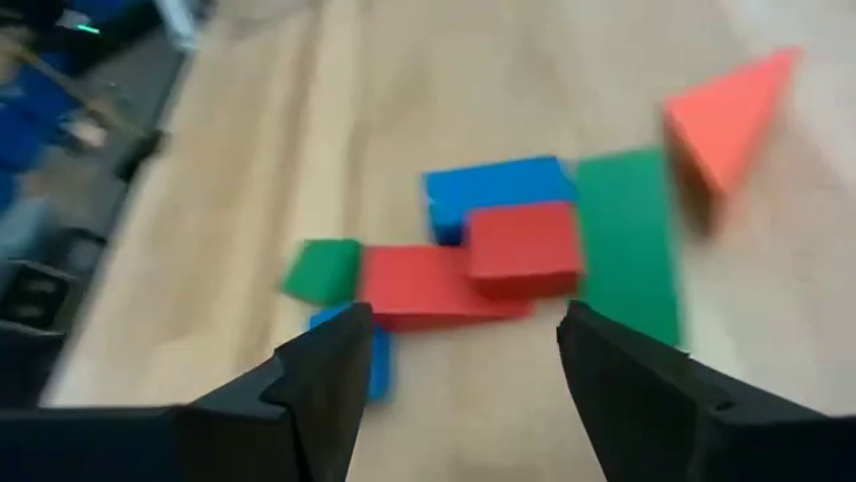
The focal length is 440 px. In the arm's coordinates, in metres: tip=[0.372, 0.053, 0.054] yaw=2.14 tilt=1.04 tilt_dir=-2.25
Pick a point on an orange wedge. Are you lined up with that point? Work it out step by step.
Orange wedge: pixel (729, 113)
Where the gripper would land, going straight down: (538, 378)
Offset right in the image ~ 0.079 m
Offset up in the image ~ 0.064 m
Image right, in the arm's axes = (cos(yaw), sin(yaw)) = (cos(2.14), sin(2.14)) = (-0.539, 0.842)
Image up, in the arm's axes = (-sin(yaw), cos(yaw)) = (-0.842, -0.539)
Move = offset right * image right + offset up * image up = 0.079 * (-0.539, 0.842) + 0.064 * (-0.842, -0.539) = (-0.096, 0.032) m
Target = tip + move = (0.372, 0.053) + (-0.096, 0.032) = (0.276, 0.085) m
Length of the move = sqrt((-0.096)**2 + 0.032**2) = 0.101 m
Lined up (within 0.02 m)? 0.101 >= 0.02, so no
